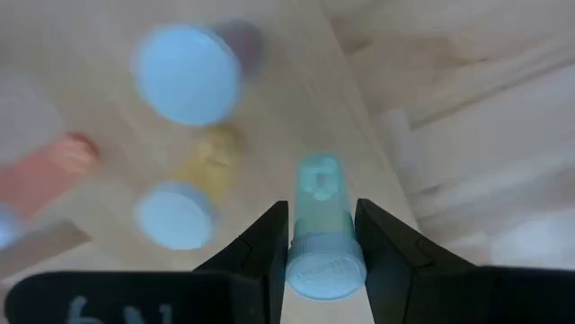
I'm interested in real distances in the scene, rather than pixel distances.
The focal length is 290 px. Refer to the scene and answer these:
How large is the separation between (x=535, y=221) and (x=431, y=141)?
0.393 feet

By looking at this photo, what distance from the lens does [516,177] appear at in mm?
208

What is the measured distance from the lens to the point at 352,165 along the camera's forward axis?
0.156 meters

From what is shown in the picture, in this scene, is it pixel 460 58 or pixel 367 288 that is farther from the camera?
pixel 460 58

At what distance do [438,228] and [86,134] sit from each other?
251 millimetres

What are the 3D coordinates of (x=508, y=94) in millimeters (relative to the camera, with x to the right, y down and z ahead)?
(133, -42, 177)

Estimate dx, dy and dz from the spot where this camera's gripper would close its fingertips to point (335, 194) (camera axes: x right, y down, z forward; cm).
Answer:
(0.6, -0.6, 0.5)

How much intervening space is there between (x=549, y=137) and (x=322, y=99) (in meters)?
0.165

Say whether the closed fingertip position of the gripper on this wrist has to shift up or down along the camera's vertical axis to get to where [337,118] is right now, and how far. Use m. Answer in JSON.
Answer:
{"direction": "up", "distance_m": 0.040}

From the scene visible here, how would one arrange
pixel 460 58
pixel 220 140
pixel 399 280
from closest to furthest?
pixel 399 280
pixel 220 140
pixel 460 58

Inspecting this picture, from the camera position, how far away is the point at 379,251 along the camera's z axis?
7.9cm

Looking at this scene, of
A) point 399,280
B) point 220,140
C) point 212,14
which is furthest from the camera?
point 220,140

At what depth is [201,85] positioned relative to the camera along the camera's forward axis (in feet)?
0.249

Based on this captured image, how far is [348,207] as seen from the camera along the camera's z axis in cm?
11.1

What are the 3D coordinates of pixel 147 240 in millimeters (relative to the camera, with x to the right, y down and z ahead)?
(-96, 52, 193)

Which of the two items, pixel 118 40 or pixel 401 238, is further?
pixel 118 40

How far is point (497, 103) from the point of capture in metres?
0.180

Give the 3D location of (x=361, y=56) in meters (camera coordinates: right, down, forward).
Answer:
(0.040, -0.061, 0.170)

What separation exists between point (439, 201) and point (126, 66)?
0.220m

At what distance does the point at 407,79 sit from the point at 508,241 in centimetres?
17.2

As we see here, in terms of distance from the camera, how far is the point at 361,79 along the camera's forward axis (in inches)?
6.94

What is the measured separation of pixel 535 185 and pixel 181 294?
25.9 cm

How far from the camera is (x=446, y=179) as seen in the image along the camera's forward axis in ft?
0.691

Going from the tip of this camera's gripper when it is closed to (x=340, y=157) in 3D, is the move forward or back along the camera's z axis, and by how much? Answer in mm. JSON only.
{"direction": "forward", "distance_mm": 45}

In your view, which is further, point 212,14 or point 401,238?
point 212,14

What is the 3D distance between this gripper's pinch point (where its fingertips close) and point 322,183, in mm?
15

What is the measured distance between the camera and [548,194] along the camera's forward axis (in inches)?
8.43
